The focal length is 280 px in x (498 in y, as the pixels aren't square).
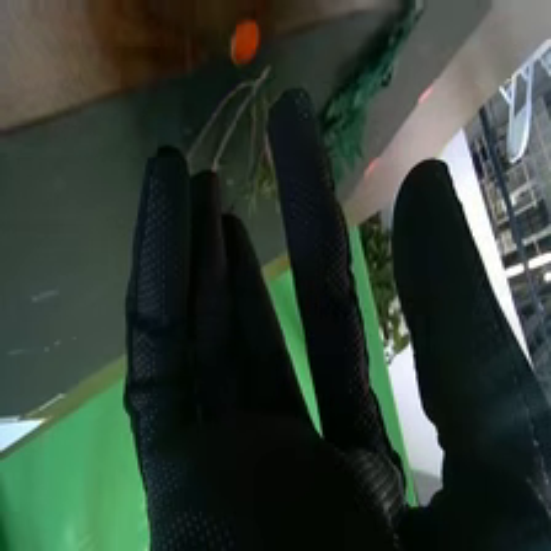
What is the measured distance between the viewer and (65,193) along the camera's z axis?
4.75 inches

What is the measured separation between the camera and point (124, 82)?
0.10 metres

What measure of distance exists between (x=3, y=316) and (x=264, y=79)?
167 mm

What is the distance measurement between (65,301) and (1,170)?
0.10 metres

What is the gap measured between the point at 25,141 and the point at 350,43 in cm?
14.9

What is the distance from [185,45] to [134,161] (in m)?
0.05

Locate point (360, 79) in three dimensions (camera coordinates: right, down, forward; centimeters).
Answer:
(5.2, -6.9, 17.6)

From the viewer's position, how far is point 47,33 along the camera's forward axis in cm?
7.8

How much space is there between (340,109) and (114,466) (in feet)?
4.40

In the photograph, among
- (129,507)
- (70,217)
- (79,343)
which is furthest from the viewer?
(129,507)

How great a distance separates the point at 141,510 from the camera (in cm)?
118.6

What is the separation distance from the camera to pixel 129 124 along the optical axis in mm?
114

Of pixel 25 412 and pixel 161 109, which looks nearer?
pixel 161 109

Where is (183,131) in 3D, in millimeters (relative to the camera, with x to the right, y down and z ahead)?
(-46, -38, 133)

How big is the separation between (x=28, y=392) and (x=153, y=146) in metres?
0.24

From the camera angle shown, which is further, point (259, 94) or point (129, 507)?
point (129, 507)

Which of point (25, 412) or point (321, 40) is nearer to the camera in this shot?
point (321, 40)

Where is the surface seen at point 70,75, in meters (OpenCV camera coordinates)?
(-0.067, -0.036, 0.088)

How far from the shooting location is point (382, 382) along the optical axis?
138.6cm

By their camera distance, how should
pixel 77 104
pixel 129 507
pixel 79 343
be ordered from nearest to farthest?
pixel 77 104, pixel 79 343, pixel 129 507

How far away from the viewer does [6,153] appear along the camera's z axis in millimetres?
96

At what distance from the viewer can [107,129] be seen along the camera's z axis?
0.11 meters

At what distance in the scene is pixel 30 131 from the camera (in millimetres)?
95
